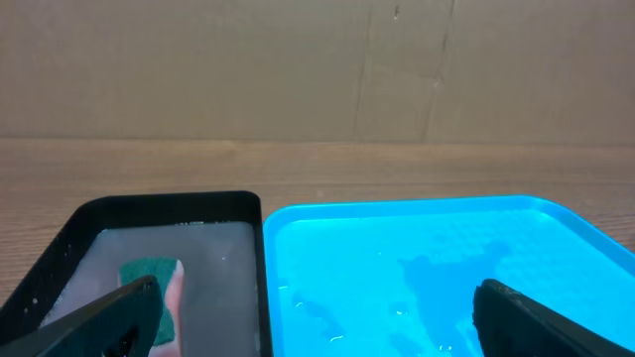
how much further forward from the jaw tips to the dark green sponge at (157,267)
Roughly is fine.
About 0.15 metres.
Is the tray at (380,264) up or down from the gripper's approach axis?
Down.
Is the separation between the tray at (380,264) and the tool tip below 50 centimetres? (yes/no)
Yes.
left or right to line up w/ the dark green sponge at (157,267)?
Left.
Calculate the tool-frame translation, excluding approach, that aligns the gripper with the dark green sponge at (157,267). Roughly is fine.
0.14 metres left, 0.12 metres down.
